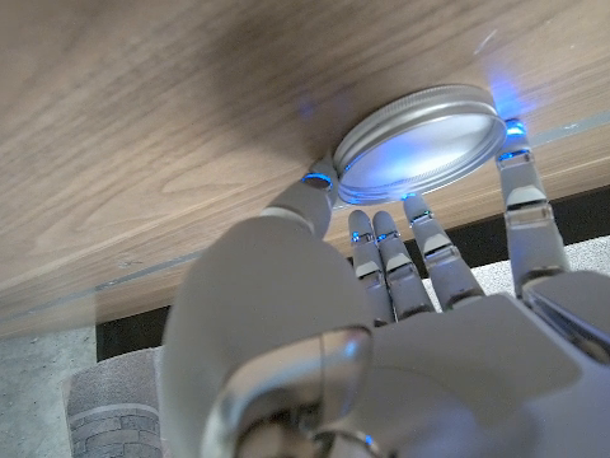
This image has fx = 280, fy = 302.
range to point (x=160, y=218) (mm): 153
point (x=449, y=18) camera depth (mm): 66
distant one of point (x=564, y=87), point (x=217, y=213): point (x=217, y=213)
